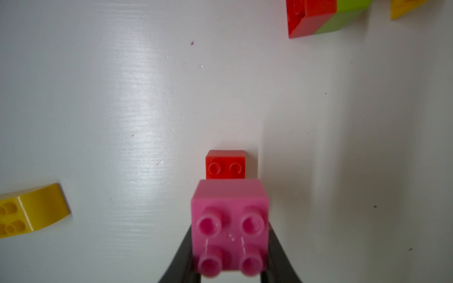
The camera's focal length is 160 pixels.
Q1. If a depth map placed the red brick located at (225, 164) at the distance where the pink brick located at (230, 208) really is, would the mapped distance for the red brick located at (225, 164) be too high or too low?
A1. too low

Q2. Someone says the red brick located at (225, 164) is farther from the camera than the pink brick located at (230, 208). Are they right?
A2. yes

